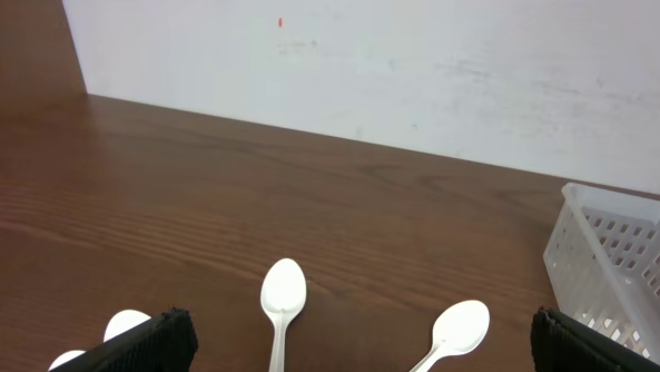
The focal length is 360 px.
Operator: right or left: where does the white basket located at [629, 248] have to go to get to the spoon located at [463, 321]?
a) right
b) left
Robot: b
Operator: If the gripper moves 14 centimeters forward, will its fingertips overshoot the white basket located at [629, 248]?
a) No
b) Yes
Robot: a
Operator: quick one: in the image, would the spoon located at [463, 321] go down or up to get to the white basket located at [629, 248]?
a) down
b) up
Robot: b
